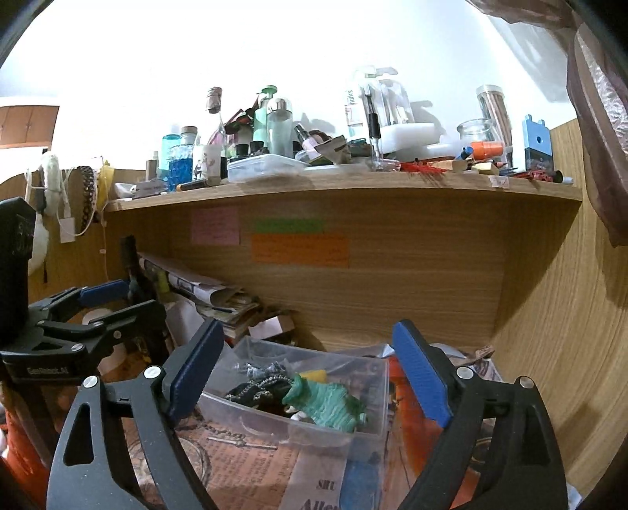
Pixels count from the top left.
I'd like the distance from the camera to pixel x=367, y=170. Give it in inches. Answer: About 8.3 in
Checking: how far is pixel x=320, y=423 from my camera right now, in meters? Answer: About 0.240 m
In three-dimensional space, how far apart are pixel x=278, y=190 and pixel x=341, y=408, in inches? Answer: About 9.9 in
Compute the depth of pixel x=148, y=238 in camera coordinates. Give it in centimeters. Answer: About 50.3 cm
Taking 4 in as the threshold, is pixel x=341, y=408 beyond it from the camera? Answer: Yes
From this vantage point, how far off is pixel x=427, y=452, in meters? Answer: About 0.220 m
